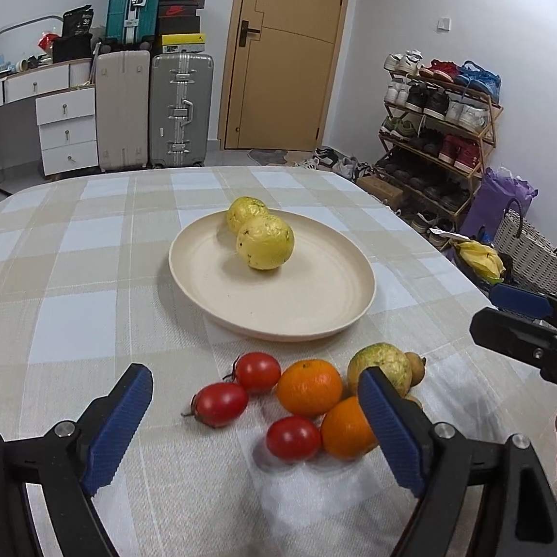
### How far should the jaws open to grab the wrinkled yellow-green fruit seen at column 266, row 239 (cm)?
6.2 centimetres

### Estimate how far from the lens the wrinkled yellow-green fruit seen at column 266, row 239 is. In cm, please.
31.5 centimetres

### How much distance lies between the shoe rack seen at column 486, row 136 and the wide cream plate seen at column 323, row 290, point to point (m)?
1.809 metres

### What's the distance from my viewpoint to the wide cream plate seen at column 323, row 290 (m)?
0.342 metres

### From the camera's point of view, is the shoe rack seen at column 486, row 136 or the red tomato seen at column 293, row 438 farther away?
the shoe rack

